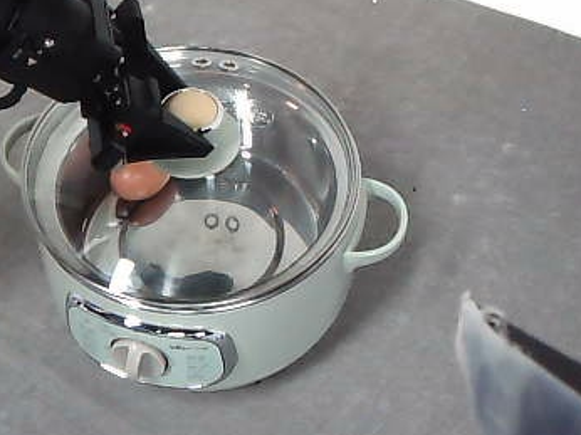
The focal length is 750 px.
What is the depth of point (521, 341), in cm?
11.6
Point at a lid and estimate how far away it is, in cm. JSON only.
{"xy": [222, 237], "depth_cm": 63.0}
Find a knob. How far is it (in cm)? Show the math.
Location: (133, 358)
Edges: (111, 352), (165, 370)
Size in the image = √((165 − 111)² + (370 − 352)²) = 57 px
Real size ≈ 3.9 cm
Distance = focal length × real size ÷ size in the image = 750 × 3.9 ÷ 57 = 51.3 cm
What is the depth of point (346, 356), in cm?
59.5
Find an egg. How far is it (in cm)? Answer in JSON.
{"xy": [141, 178], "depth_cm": 59.8}
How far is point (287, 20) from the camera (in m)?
0.853
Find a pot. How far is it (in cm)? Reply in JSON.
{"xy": [209, 303], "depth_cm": 47.8}
